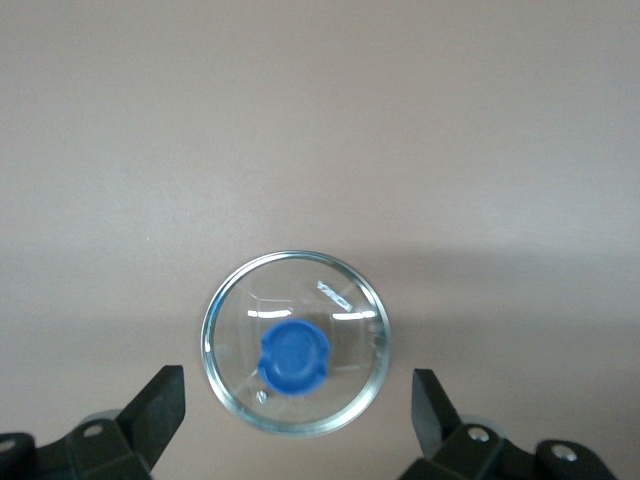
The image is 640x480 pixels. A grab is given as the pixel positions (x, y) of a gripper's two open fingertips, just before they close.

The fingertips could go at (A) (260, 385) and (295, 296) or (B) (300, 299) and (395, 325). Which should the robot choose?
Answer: A

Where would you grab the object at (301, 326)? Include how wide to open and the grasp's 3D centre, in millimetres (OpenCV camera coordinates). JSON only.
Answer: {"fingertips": [[252, 340], [338, 355]], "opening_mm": 76, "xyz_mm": [-24, 90, 336]}

